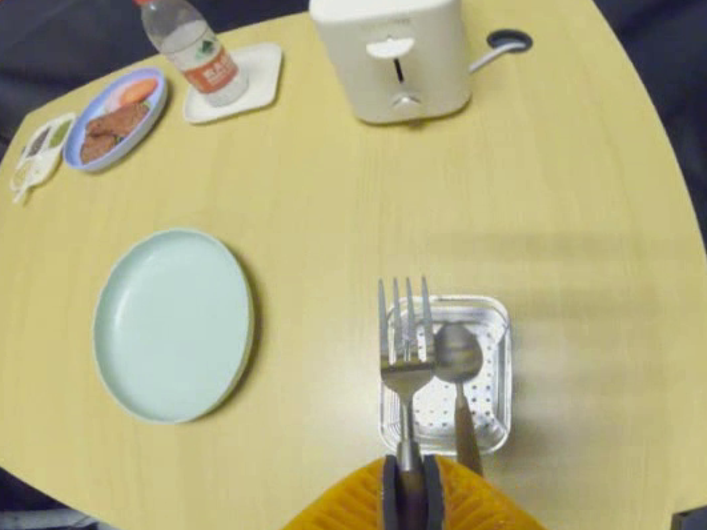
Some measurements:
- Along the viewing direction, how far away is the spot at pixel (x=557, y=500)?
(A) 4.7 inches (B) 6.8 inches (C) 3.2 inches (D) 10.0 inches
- D
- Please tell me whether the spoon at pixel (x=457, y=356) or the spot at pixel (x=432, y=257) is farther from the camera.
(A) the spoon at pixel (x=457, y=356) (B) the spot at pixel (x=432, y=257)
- B
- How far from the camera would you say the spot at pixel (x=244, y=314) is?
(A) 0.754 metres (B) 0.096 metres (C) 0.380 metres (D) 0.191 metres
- C
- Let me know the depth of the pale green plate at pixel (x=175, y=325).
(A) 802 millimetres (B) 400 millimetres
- B
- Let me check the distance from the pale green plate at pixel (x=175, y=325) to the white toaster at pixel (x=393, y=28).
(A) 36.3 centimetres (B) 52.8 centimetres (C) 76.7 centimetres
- A
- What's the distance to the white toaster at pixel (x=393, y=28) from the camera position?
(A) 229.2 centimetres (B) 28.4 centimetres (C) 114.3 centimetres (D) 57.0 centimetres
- B
